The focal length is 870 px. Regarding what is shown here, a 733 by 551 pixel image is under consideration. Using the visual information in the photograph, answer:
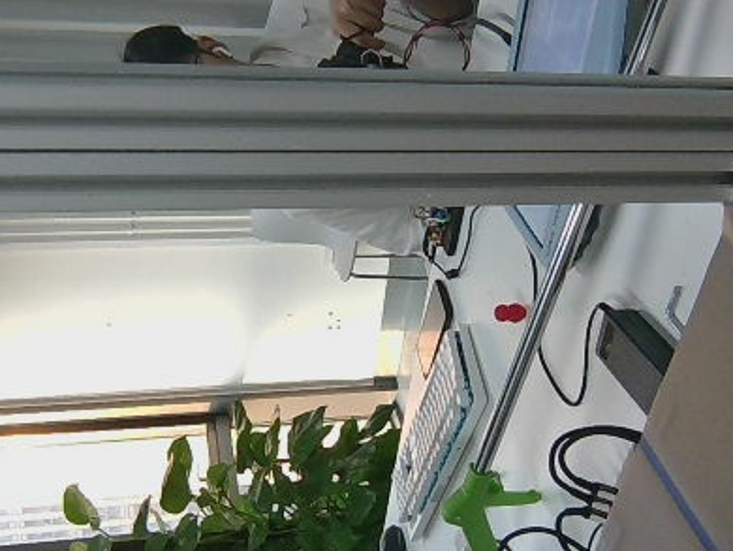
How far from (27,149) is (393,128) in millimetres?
164

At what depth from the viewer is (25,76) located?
0.377m

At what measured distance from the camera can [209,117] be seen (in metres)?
0.397

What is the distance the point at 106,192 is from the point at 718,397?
378 millimetres

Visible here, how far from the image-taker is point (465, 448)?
1.197 meters

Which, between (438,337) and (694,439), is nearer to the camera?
(694,439)

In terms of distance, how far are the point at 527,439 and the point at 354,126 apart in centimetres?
66.5

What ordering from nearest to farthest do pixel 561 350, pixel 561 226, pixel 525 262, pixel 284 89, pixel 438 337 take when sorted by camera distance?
pixel 284 89 → pixel 561 226 → pixel 561 350 → pixel 525 262 → pixel 438 337

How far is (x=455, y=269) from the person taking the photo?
47.98 inches

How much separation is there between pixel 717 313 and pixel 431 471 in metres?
0.778

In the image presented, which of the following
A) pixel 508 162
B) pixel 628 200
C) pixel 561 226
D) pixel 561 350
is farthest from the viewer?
pixel 561 350

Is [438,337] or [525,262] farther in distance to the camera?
[438,337]

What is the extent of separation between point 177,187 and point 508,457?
741 millimetres

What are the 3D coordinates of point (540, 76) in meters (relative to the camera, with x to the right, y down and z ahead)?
(0.083, -0.095, 0.429)

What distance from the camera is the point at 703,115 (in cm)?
44.7

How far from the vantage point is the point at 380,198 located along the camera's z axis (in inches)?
17.03

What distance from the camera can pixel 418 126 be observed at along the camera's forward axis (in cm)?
41.9

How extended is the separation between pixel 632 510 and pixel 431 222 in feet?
2.196

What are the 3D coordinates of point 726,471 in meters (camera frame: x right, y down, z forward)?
(0.219, 0.119, 0.527)

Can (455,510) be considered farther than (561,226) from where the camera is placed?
Yes

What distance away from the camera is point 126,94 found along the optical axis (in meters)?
0.383

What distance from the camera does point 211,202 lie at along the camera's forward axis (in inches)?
16.31

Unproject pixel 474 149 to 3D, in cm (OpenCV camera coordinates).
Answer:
(5.2, -6.1, 43.0)
